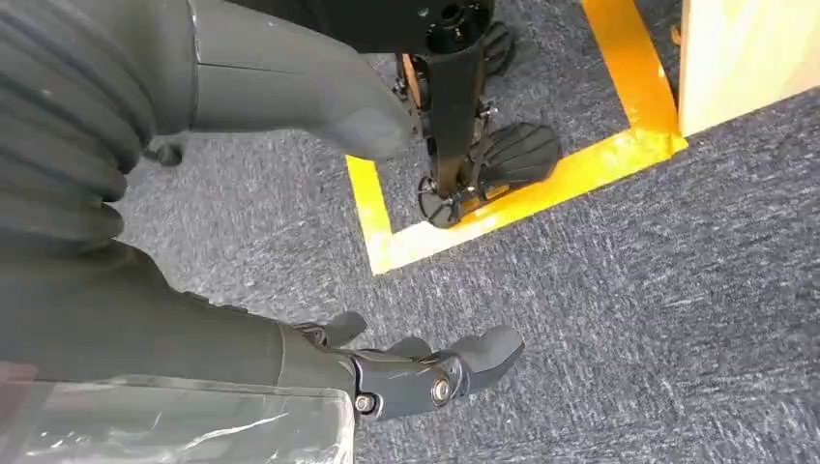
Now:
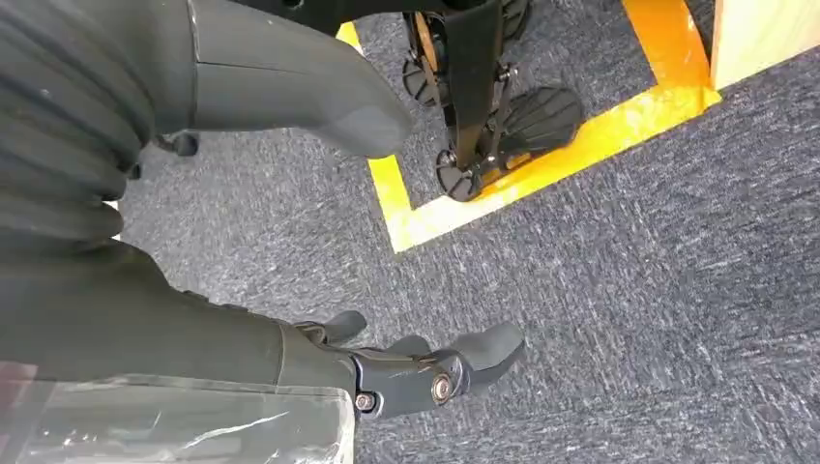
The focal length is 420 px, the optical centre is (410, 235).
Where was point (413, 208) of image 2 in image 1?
[393, 232]
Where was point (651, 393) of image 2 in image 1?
[616, 426]
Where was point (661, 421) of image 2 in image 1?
[626, 454]
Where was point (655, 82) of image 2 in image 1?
[628, 125]
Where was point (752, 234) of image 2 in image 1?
[714, 275]
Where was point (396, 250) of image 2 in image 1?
[375, 273]
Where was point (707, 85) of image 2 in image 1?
[675, 131]
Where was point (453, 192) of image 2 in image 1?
[433, 219]
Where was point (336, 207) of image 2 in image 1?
[317, 226]
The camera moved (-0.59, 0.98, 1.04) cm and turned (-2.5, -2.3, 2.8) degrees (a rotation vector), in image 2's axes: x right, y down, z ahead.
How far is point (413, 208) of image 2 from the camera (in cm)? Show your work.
Same point in image 1: (393, 232)
Lens distortion: small
With the camera's turn undone = (393, 232) rotated by (2.5, 2.3, -2.8) degrees = (409, 214)
Shift in y = 214 - 208 = 6 px, too small to triangulate
Estimated depth ≈ 74.9 cm
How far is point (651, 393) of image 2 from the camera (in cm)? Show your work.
Same point in image 1: (616, 426)
Lens distortion: small
With the camera's turn undone = (616, 426) rotated by (2.5, 2.3, -2.8) degrees = (642, 397)
Shift in x = 642 - 651 = -9 px, too small to triangulate
Estimated depth ≈ 55.4 cm
